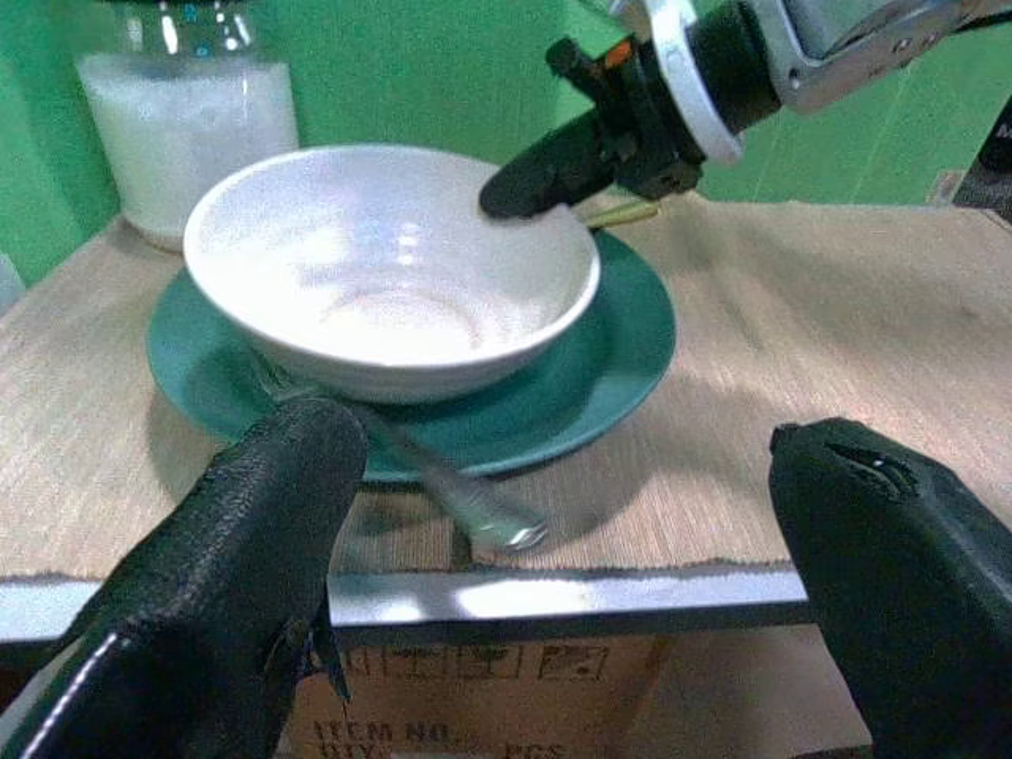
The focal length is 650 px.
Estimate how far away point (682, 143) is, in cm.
25.3
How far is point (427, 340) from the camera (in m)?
0.299
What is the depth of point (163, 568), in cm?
5.9
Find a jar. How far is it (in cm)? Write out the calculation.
Position in the image: (187, 86)
Opposite edges: (100, 133), (288, 73)
Size in pixels = sqrt((288 - 100)^2 + (133 - 73)^2) = 197 px
Physical size ≈ 10.7 cm
Depth = focal length * physical size / size in pixels = 650 * 10.7 / 197 = 35.3 cm
